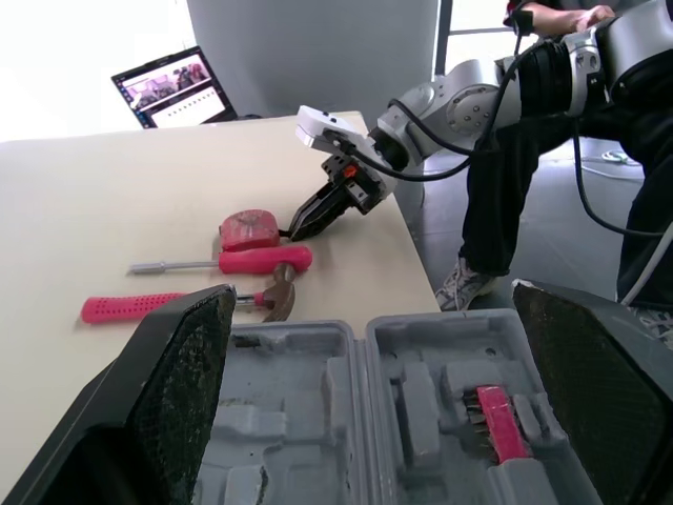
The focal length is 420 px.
Need to know the nearer one: the point at <582, 62> or the point at <175, 423>.
The point at <175, 423>.
What's the distance from my viewpoint to the point at <285, 332> in centimeters?
30.1 centimeters.
In this picture, how far from the camera is the point at <171, 297> in centimeters?
35.2 centimeters.
Between the point at <289, 467> and the point at <147, 114>, how much farther out is the latter in centimeters?
69.1 centimeters.
Calculate the distance from the point at <147, 114> to the point at <120, 278>. [centimeters]
66.9 centimeters.
distance from the point at <582, 62> to the point at <171, 297> in centimeters?
38.6 centimeters.
